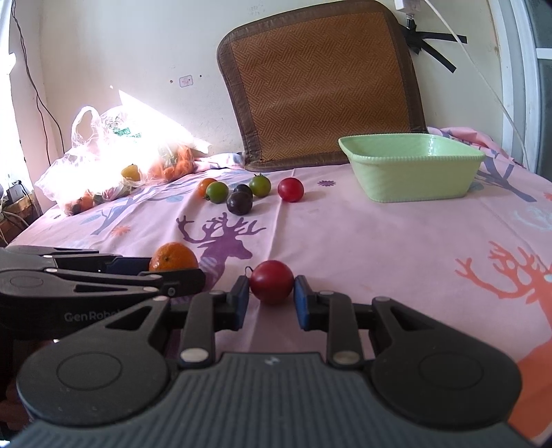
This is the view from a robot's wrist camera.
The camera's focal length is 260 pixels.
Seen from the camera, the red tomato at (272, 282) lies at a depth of 14 cm.
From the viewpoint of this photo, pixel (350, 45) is 40 cm away.
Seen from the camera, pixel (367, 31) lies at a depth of 37 cm.
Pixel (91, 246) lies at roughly 27 cm from the camera.
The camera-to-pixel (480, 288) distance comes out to 13 cm.
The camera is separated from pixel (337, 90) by 45 cm.
